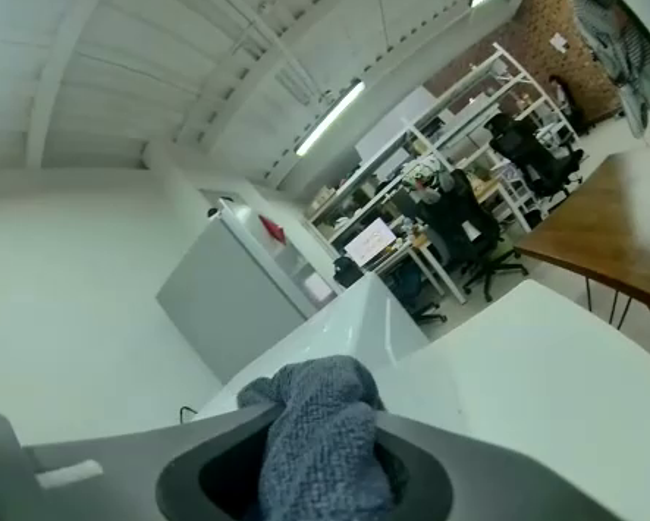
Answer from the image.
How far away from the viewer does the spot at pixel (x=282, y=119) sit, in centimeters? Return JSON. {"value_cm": 261.6}
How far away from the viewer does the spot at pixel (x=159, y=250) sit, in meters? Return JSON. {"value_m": 1.147}
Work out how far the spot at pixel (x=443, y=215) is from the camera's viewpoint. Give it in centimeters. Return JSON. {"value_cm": 166.9}
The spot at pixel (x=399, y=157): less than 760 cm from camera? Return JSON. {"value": true}
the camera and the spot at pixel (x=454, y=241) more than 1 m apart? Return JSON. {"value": true}
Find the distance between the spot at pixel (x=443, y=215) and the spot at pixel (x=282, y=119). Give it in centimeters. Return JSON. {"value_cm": 223.5}
